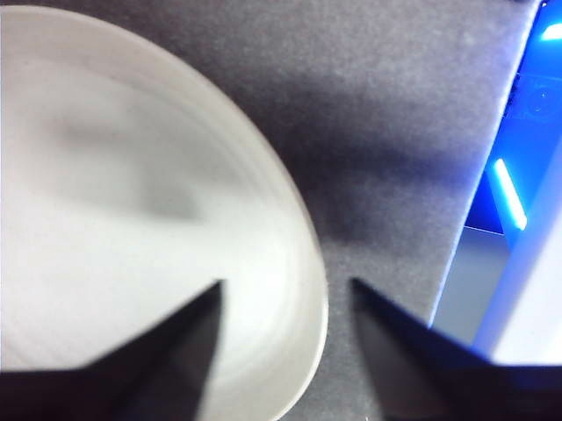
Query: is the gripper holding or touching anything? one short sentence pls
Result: It doesn't clearly hold anything yet, but its open fingers are on either side of the plate's rim.
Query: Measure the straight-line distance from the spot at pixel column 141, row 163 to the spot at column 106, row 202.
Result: 2.7 cm
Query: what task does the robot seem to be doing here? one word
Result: Grasping
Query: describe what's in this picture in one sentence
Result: A pale off-white plate sits on a dark grey surface, with blurry dark gripper fingers at the bottom and something lit bright blue beyond the edge on the right.
